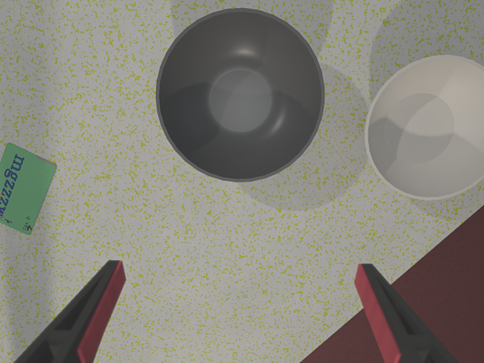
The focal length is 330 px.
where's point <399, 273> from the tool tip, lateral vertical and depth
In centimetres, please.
Travel 17.1 centimetres to the right, 18.4 centimetres down and 19.0 centimetres forward.
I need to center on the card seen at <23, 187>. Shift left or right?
The answer is left.
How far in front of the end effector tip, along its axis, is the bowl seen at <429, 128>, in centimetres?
Around 23.3 centimetres to go.
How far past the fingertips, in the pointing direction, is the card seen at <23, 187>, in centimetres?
22.0 centimetres or so.
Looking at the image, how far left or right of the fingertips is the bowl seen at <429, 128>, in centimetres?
From here, 18.4 centimetres to the right.
